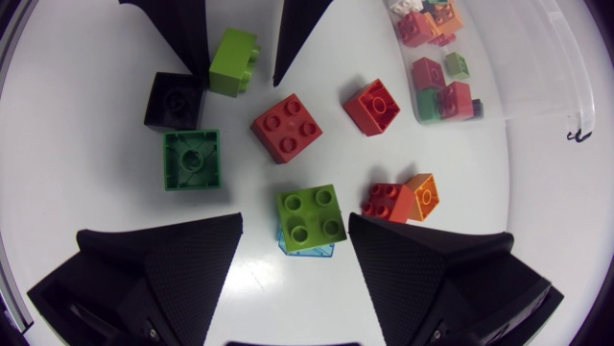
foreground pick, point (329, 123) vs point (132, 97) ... Point (132, 97).
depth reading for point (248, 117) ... 14.0 centimetres.
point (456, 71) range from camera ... 13.7 centimetres.
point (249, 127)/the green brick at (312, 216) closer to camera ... The green brick at (312, 216).
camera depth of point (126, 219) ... 10.7 centimetres.
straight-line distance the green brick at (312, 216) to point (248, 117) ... 7.6 centimetres.
